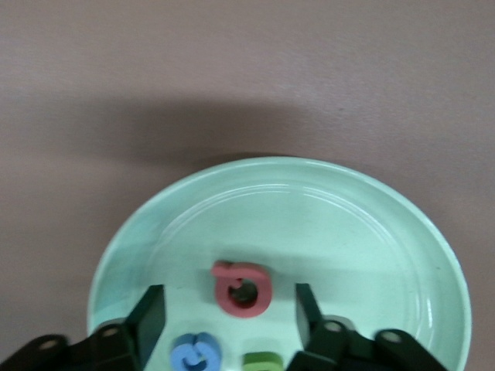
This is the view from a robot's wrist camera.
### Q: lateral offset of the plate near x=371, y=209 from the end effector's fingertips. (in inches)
right by 2.9

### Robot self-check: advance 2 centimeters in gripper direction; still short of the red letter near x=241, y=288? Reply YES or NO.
NO.

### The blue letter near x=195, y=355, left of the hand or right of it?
left

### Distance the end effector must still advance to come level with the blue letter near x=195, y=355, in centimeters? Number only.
1.0

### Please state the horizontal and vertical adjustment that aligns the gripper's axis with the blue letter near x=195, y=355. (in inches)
left by 0.8; down by 1.7

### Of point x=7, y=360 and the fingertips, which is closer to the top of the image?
The fingertips.

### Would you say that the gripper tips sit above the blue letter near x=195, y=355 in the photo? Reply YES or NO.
YES.

